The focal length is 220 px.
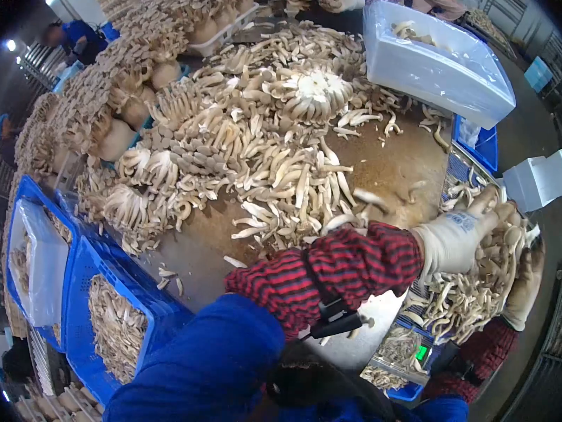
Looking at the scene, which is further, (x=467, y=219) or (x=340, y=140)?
(x=340, y=140)

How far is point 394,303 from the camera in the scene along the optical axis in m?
0.41

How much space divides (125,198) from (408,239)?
645mm

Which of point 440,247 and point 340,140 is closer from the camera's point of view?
point 440,247

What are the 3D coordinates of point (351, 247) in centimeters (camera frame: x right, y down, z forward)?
(7.6, 3.9, 22.3)

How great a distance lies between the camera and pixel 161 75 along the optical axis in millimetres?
521

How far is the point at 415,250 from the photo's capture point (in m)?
0.19

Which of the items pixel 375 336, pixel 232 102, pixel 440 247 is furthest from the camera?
pixel 232 102

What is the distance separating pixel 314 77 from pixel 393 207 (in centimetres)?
36.1

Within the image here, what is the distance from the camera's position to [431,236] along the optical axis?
0.640ft

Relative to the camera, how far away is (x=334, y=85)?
17.45 inches

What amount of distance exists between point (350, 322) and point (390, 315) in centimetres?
24.4

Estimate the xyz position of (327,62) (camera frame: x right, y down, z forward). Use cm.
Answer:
(14.0, -46.2, 54.5)

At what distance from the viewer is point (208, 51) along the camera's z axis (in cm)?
72.3

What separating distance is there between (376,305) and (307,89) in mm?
513

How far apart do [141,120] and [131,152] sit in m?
0.15

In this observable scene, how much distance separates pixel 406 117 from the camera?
1.760 feet

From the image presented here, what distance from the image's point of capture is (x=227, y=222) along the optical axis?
51.7 cm

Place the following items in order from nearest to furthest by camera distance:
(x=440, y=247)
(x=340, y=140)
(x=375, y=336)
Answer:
1. (x=440, y=247)
2. (x=375, y=336)
3. (x=340, y=140)

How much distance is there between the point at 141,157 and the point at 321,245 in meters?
0.50

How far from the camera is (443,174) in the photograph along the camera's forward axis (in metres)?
0.47

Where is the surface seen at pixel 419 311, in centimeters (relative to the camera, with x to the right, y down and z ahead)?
(41.1, 29.3, 49.4)

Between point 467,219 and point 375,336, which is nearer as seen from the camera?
point 467,219
